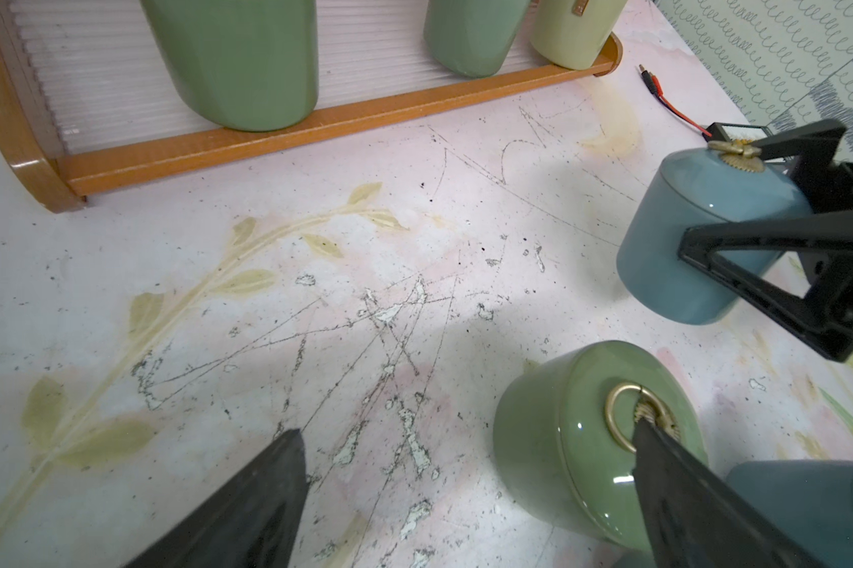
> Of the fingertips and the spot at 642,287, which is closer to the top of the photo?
The spot at 642,287.
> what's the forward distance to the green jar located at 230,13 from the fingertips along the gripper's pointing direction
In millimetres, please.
113 mm.
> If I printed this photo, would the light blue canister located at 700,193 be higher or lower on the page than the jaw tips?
Higher.
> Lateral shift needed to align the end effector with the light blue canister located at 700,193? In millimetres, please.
116 mm right.
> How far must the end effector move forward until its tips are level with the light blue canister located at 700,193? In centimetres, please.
10.5 cm.
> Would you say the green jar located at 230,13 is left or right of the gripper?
Left.
